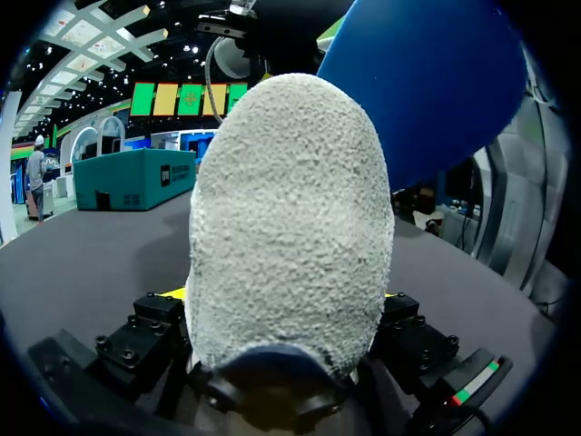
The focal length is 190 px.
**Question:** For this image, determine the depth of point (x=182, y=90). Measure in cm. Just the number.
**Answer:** 395.3

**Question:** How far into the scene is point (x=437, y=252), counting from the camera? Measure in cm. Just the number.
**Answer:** 23.1

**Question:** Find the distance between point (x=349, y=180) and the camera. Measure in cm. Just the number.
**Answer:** 5.3

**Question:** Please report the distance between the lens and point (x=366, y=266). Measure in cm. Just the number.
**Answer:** 5.1

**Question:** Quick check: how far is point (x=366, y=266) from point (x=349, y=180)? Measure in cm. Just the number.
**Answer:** 2.6

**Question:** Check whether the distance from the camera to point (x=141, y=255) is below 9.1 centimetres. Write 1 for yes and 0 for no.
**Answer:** 0

